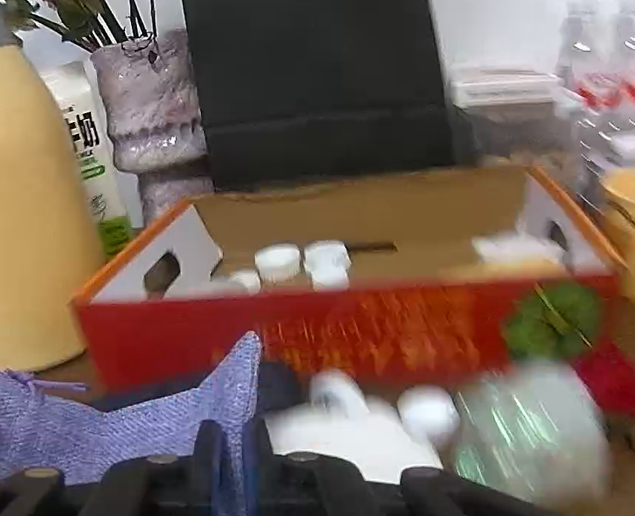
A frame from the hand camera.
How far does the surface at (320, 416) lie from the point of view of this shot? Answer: About 24 centimetres from the camera.
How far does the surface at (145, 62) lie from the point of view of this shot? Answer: About 53 centimetres from the camera.
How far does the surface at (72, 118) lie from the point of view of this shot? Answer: About 54 centimetres from the camera.
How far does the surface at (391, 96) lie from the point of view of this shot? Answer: About 50 centimetres from the camera.
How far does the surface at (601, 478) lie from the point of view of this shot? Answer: About 19 centimetres from the camera.
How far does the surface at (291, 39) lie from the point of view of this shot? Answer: About 50 centimetres from the camera.
